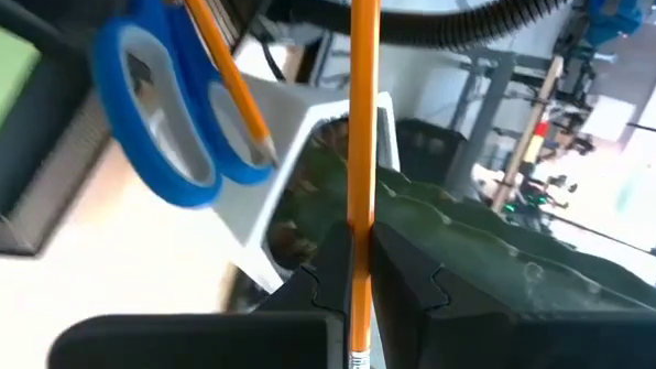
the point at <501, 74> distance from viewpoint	258 centimetres
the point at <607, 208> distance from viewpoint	295 centimetres
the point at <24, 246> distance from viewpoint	21 centimetres
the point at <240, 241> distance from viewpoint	17 centimetres
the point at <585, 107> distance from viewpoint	235 centimetres
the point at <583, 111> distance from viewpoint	234 centimetres
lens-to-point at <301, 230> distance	21 centimetres
